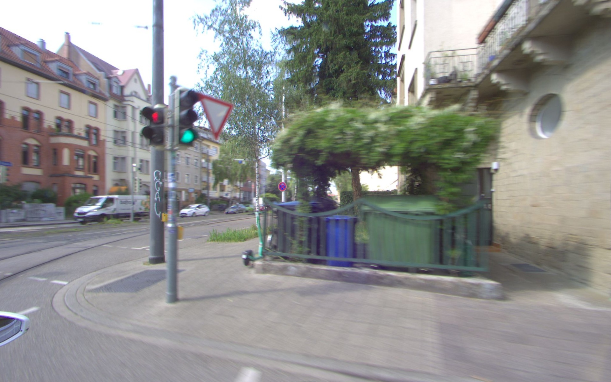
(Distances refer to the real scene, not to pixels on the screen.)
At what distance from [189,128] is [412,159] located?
11.8ft

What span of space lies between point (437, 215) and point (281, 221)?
2831 mm

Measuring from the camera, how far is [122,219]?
80.4 ft

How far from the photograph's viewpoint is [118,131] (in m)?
43.0

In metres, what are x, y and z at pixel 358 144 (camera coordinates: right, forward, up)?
(0.89, 5.30, 0.85)

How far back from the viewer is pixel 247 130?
14.5 m

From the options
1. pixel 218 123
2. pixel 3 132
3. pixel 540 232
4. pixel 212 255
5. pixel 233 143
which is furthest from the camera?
pixel 3 132

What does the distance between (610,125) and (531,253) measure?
10.9 feet

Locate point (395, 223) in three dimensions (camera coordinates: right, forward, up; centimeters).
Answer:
(154, 538, -44)

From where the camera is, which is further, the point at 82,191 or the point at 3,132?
the point at 82,191

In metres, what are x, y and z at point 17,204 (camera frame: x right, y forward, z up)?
(-23.85, 25.83, -0.64)

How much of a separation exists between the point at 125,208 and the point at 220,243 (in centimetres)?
1941

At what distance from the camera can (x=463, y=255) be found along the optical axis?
503 centimetres

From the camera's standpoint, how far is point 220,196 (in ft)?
238

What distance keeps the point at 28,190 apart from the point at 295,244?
3392 cm

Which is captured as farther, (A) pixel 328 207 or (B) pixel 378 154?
(A) pixel 328 207

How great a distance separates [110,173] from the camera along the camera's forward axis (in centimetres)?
4125

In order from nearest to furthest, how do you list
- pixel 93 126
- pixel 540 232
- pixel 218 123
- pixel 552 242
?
pixel 218 123 < pixel 552 242 < pixel 540 232 < pixel 93 126

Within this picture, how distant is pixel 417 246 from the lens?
17.2 ft

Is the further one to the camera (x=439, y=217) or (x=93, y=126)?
(x=93, y=126)

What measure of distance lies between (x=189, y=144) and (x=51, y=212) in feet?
99.6

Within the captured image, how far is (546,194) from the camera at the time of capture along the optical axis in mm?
6654

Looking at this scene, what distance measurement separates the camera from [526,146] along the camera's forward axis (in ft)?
24.5
